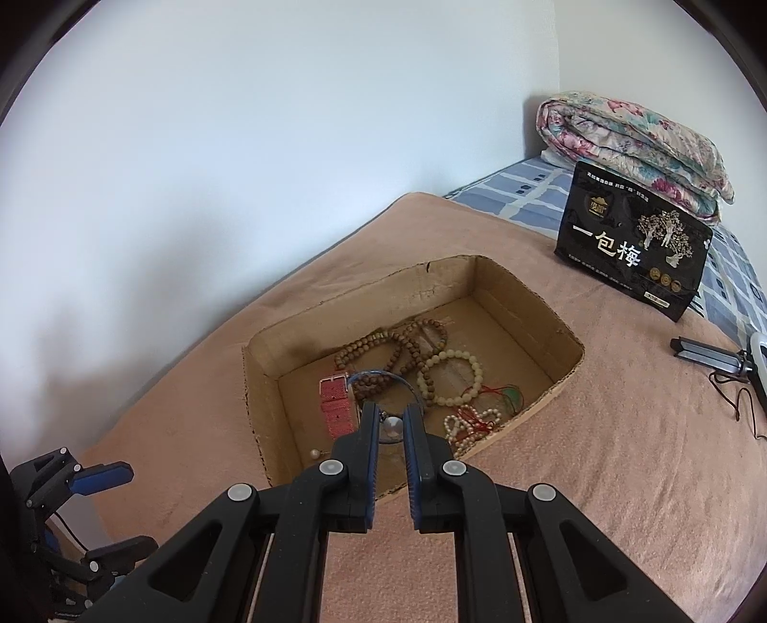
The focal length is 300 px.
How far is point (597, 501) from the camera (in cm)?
16.8
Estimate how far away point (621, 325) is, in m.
0.288
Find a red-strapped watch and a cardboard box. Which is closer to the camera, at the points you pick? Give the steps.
Red-strapped watch: pixel (339, 411), depth ≈ 19.9 cm
Cardboard box: pixel (491, 317), depth ≈ 31.4 cm
Compare the depths: 19.9 < 31.4
Closer to the camera: red-strapped watch
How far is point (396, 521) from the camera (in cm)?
19.2
